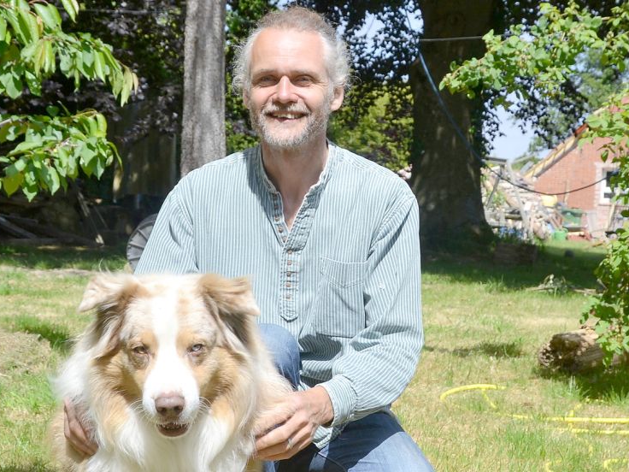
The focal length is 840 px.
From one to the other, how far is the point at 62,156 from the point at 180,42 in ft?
33.0

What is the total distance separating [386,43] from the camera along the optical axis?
19511mm

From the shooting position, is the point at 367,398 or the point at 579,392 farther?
the point at 579,392

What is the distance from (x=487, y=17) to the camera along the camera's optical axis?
17.1 m

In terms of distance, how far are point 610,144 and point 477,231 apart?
1215cm

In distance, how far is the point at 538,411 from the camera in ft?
19.8

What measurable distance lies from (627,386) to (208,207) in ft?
14.7

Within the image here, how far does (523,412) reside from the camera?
19.8 feet

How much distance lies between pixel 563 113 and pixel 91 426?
18239 mm

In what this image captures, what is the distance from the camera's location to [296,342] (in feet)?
10.5

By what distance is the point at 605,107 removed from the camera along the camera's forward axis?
649 cm

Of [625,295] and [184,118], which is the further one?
[184,118]

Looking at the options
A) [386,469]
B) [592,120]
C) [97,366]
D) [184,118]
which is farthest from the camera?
[184,118]

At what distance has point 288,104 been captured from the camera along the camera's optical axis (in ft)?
10.5

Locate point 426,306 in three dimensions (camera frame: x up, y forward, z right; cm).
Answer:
(-91, 1086, 144)

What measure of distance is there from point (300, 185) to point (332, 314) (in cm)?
53

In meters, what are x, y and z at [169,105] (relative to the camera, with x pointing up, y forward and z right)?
(2.43, 15.71, -2.70)

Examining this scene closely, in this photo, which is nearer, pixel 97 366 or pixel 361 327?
pixel 97 366

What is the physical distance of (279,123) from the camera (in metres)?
3.24

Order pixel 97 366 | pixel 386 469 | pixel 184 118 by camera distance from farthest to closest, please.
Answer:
pixel 184 118 → pixel 386 469 → pixel 97 366

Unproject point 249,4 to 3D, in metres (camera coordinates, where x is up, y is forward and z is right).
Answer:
(4.90, 17.88, -1.37)

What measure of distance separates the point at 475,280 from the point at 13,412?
947 cm

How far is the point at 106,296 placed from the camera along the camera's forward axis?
2532 millimetres
